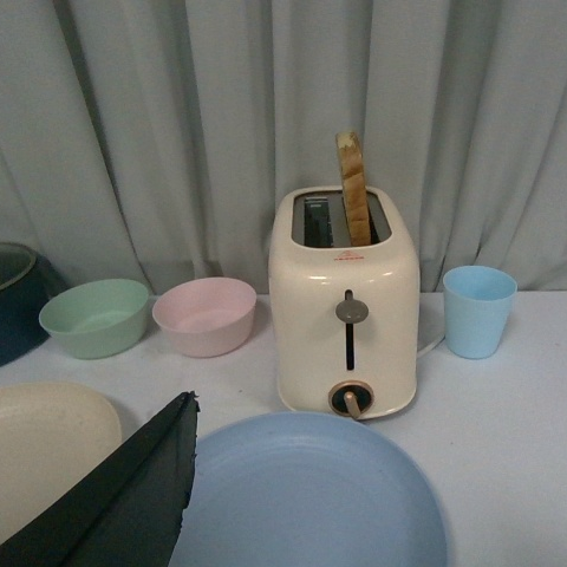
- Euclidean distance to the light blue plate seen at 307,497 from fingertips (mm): 300
